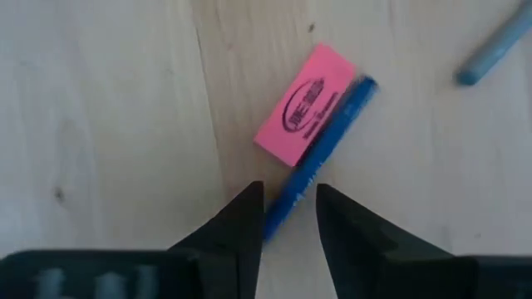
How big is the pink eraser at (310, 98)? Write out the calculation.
Actual size: about 4.9 cm
Edge pixels: (272, 154), (339, 56)
Apparent size = sqrt((339 - 272)^2 + (154 - 56)^2) = 119 px
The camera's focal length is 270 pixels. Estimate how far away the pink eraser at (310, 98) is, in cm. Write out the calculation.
Distance = focal length * actual size / apparent size = 270 * 4.9 / 119 = 11.1 cm
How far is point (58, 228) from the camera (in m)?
0.10
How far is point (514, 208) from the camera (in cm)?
12.2
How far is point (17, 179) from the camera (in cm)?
10.3
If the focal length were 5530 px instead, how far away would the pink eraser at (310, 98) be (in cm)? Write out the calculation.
Distance = focal length * actual size / apparent size = 5530 * 4.9 / 119 = 227.7 cm
